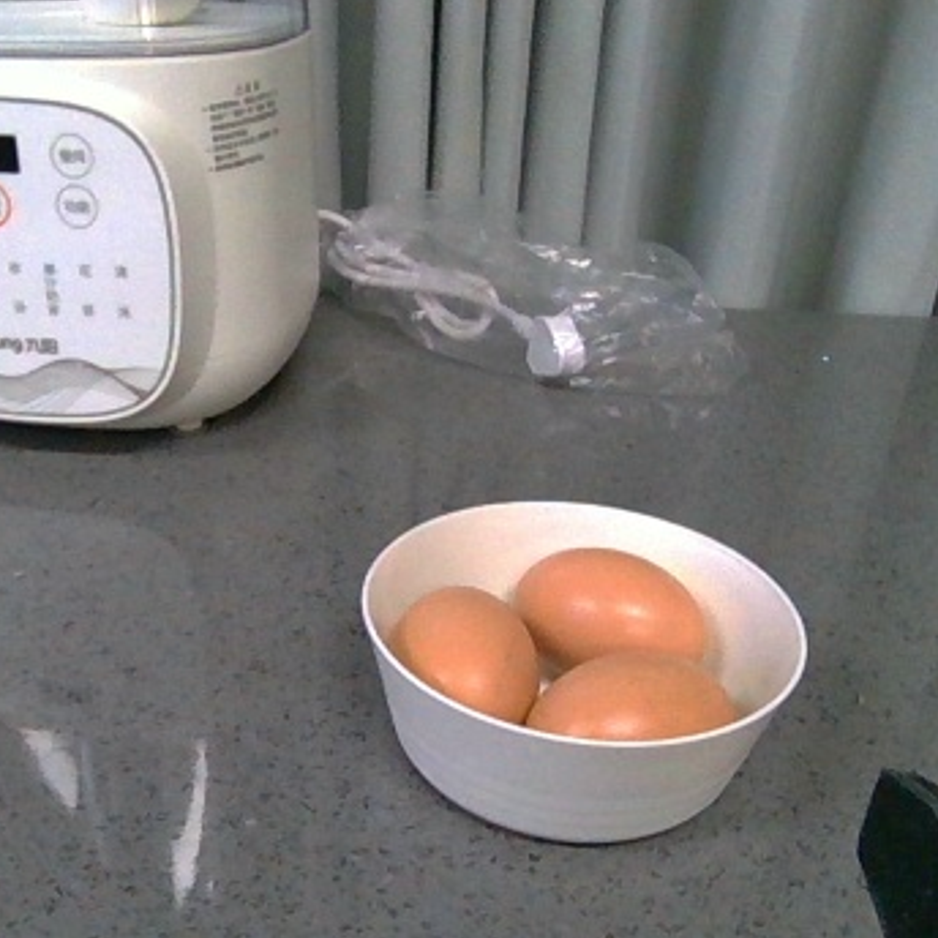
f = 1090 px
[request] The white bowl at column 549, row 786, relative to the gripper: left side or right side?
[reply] right
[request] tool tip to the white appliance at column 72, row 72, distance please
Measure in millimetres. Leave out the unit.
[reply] 377
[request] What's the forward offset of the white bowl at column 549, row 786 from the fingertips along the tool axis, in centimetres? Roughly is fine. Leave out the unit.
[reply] 12
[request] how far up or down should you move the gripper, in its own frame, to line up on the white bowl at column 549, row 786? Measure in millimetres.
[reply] down: 109
